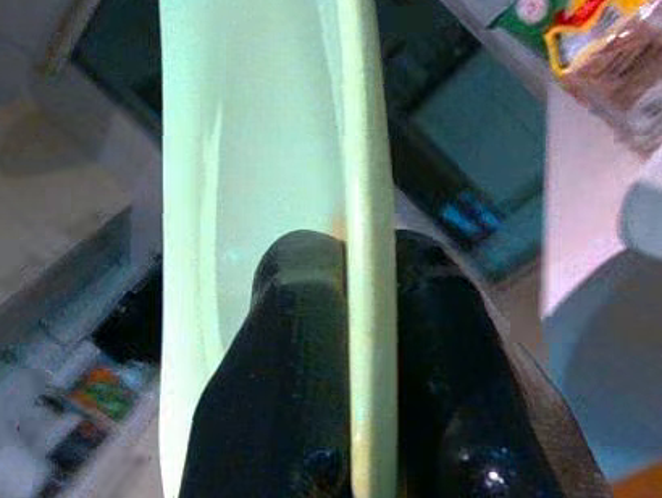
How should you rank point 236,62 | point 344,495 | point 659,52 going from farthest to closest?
point 659,52 > point 236,62 > point 344,495

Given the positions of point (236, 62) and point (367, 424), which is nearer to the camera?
point (367, 424)

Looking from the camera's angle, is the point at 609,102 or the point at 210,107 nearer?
the point at 210,107

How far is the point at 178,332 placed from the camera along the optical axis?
0.702 ft

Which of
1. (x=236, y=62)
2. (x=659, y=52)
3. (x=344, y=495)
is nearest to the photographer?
(x=344, y=495)

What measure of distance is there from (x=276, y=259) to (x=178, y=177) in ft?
0.467

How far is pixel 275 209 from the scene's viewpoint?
6.20 inches

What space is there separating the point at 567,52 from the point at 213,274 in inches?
13.26

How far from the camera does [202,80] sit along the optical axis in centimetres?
18.6

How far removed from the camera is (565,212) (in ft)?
1.869

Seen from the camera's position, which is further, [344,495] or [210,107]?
[210,107]

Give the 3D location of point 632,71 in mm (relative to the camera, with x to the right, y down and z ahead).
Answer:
(191, -113, 415)

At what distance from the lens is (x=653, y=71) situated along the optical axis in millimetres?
410

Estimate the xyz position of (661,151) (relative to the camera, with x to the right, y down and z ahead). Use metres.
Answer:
(0.176, -0.053, 0.351)

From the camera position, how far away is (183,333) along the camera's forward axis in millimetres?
211

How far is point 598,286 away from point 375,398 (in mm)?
418

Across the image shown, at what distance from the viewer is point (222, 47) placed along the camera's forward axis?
171 millimetres

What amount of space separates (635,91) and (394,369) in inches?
16.52

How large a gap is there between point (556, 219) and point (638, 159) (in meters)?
0.083

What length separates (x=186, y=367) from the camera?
208mm

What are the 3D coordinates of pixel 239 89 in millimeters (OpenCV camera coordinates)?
(-24, -42, 167)

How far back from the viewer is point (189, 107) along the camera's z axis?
7.77 inches

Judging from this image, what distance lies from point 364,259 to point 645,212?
1.026 feet
